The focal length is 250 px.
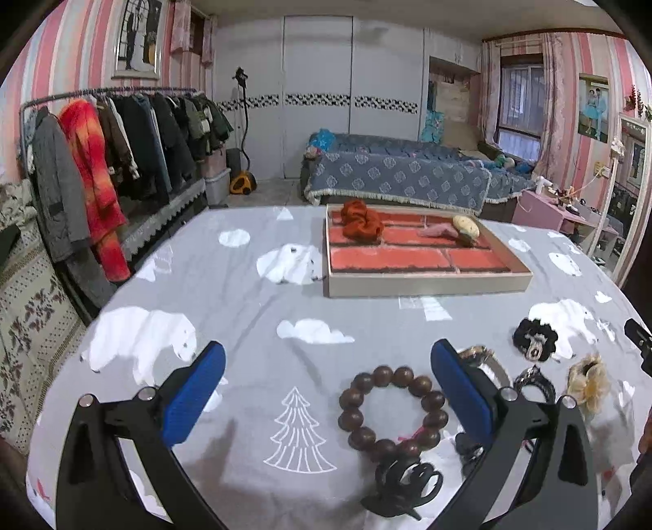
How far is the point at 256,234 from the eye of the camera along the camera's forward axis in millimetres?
450

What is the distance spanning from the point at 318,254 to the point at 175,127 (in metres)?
1.70

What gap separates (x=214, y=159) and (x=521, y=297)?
9.849 feet

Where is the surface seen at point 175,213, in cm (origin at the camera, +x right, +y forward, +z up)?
(-126.9, 179.4, 45.7)

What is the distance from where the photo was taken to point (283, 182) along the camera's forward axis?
11.198 ft

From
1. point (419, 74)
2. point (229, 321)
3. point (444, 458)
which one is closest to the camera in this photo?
point (444, 458)

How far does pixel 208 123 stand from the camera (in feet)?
6.02

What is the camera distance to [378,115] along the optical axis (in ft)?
9.94

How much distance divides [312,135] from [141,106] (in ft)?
7.63

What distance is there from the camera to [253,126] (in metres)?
3.06

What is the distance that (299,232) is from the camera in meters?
0.46

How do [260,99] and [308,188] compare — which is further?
[260,99]

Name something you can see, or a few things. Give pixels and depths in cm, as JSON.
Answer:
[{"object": "bear-print counter", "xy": [245, 285], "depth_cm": 33.0}, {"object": "orange scrunchie", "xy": [361, 223], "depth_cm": 44.1}]

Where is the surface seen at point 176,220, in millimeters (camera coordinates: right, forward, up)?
(-1278, 1836, 401)

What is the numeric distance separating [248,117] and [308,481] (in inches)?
149.56

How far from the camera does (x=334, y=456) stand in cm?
15.7

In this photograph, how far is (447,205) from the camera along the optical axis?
1663mm
